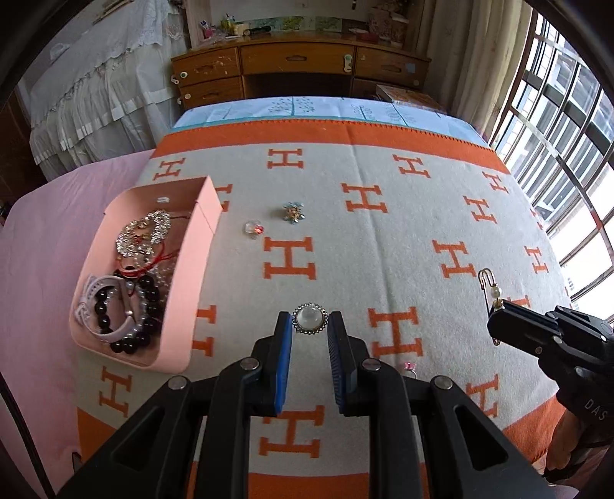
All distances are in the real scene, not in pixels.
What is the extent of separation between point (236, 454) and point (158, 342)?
172mm

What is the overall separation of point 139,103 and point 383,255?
128.9cm

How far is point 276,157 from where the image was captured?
28.7 centimetres

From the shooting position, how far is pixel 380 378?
0.071 meters

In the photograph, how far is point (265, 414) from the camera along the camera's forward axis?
6.6cm

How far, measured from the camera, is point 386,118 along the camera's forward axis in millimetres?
359

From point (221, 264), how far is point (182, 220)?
0.078 meters

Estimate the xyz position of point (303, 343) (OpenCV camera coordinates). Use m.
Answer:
(-0.002, 0.065, 0.177)

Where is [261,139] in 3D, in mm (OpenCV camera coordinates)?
(-65, -178, 311)

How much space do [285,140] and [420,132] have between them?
24.0 cm

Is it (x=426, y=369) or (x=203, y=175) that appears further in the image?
(x=203, y=175)

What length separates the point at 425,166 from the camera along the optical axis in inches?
11.31

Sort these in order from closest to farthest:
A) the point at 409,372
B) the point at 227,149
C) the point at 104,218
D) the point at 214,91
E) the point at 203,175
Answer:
the point at 409,372
the point at 104,218
the point at 203,175
the point at 227,149
the point at 214,91

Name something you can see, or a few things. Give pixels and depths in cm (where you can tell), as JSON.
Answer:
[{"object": "blue-gold flower brooch", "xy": [294, 212], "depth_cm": 22.9}, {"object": "wooden dresser", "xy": [299, 69], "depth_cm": 77.7}, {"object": "H-pattern blanket", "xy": [384, 238], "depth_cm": 22.5}, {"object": "pink ring", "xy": [410, 367]}, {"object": "small clear-and-red charm", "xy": [253, 229]}, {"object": "round white brooch", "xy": [310, 319], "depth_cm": 12.7}]

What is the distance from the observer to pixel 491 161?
0.318 metres

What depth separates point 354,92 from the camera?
2.816 ft

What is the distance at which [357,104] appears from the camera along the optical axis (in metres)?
0.388

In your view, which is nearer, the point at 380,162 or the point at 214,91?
the point at 380,162
